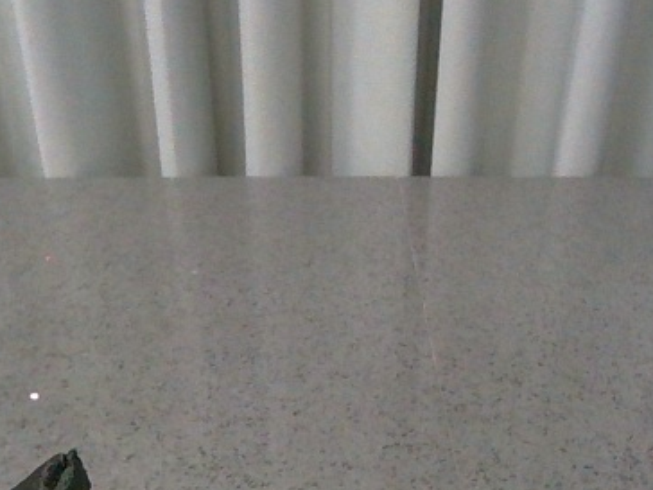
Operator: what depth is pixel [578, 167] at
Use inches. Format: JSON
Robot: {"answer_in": 27}
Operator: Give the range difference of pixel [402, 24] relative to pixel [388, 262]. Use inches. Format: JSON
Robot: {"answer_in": 5}
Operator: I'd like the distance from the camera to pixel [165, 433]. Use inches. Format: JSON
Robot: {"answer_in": 13}
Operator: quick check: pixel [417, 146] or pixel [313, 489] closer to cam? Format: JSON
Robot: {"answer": "pixel [313, 489]"}
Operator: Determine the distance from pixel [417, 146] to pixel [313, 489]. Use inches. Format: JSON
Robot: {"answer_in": 18}
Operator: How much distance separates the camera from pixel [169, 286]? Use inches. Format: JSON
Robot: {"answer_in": 19}
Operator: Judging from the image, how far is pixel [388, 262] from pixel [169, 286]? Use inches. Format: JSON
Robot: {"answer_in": 6}
